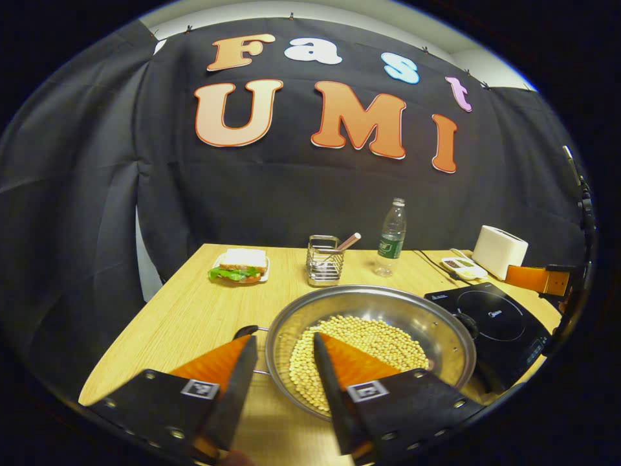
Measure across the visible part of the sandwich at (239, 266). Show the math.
Physical size ≈ 10.5 cm
Opposite edges: (218, 266), (266, 266)
Size in pixels = 266 - 218 = 48 px
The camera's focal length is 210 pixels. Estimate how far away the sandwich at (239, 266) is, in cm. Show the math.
Distance from the camera = focal length · physical size / size in pixels = 210 · 10.5 / 48 = 45.9 cm
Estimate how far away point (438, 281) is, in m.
0.45
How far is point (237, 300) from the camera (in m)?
0.38
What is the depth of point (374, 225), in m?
0.73
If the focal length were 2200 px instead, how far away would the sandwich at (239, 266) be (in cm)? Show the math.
Distance from the camera = focal length · physical size / size in pixels = 2200 · 10.5 / 48 = 481.2 cm
